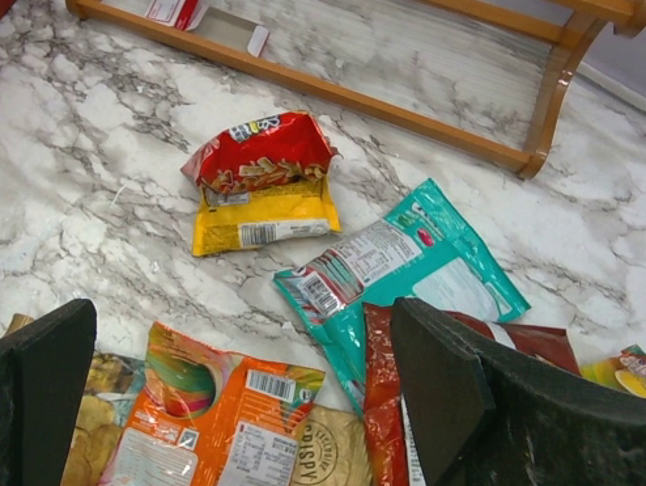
The gap from the gripper tips to the yellow packet at column 288, row 211 is around 11 inches.
From the viewpoint of this photo, the teal packet at column 423, row 253 is 16 inches away.
Compared with the fingertips, the gold chip bag at column 332, row 473 sits off to the side by 2 inches right.
From the end effector fingertips to the orange chip bag at column 195, row 480 it is 9 inches.
Aligning the TCP with the teal packet at column 423, row 253 requires a shift to the right.
